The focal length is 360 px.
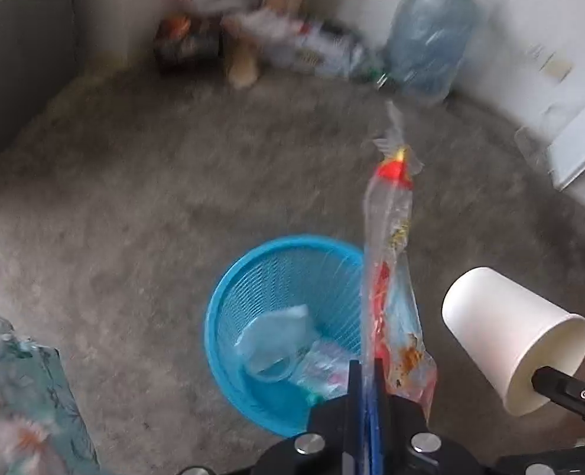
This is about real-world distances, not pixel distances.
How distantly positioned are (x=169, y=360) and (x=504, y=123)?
4.447ft

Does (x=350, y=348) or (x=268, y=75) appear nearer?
(x=350, y=348)

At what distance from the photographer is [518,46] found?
0.99 metres

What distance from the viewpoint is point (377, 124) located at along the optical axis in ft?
3.22

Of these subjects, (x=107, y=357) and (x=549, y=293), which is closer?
(x=107, y=357)

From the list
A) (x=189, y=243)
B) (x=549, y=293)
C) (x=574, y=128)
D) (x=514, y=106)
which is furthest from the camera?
(x=514, y=106)

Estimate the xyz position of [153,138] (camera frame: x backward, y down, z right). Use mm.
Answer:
(-825, -247, -346)

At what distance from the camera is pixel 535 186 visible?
1.01 meters

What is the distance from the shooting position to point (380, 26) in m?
1.16

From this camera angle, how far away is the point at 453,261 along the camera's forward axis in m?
0.77

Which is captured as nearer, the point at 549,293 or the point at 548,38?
the point at 549,293

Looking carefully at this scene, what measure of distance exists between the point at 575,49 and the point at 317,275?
124.8 cm

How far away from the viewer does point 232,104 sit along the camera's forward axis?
3.055 ft

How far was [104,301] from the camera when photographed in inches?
23.51

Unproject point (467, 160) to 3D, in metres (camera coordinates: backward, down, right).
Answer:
(-0.985, -0.246, 0.513)

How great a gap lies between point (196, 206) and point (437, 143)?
70.6cm

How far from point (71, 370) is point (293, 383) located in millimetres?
397

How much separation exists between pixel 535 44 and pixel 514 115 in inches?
12.93

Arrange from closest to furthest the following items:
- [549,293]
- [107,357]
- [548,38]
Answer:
[107,357] → [549,293] → [548,38]

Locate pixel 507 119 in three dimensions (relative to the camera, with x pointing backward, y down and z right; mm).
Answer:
(-1209, -503, 824)

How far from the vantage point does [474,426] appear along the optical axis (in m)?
0.56

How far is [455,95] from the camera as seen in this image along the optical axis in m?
1.20

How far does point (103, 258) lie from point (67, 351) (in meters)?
0.19
